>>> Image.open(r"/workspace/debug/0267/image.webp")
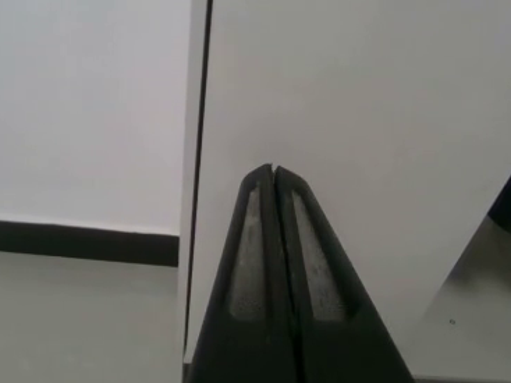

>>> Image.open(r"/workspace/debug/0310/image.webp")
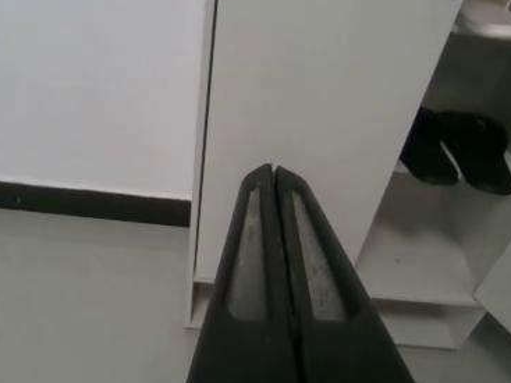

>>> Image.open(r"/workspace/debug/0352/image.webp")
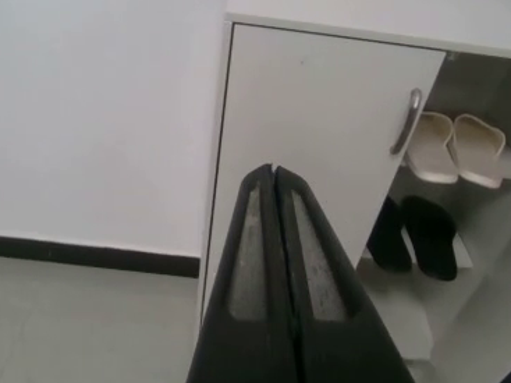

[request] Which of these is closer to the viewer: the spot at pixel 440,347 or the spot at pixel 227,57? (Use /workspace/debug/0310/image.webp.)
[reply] Between the spot at pixel 440,347 and the spot at pixel 227,57, the one closer to the camera is the spot at pixel 227,57.
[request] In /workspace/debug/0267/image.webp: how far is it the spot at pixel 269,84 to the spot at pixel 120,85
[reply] The real-world distance between the spot at pixel 269,84 and the spot at pixel 120,85 is approximately 0.332 metres.
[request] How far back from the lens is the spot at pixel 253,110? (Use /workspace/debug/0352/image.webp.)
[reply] The camera sees the spot at pixel 253,110 at a depth of 0.504 metres.
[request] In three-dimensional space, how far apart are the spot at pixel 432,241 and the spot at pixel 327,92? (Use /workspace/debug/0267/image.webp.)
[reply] The spot at pixel 432,241 and the spot at pixel 327,92 sit about 0.162 metres from each other.
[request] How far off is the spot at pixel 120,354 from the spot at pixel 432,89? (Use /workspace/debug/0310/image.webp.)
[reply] The real-world distance between the spot at pixel 432,89 and the spot at pixel 120,354 is approximately 0.641 metres.
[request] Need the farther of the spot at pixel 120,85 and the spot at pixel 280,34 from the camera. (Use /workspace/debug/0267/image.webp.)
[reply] Comparing the spot at pixel 280,34 and the spot at pixel 120,85, the more distant object is the spot at pixel 120,85.
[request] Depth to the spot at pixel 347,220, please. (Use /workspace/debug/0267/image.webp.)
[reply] From where the picture was taken, the spot at pixel 347,220 is about 0.336 metres away.
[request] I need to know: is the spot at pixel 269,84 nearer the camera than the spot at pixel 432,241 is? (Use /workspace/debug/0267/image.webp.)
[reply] Yes
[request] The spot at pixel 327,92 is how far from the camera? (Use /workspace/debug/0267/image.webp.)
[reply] From the lens, the spot at pixel 327,92 is about 0.271 metres away.
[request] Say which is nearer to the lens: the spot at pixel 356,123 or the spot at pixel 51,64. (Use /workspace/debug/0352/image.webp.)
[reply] Weighing the spot at pixel 356,123 against the spot at pixel 51,64 for camera distance, the nearer is the spot at pixel 356,123.
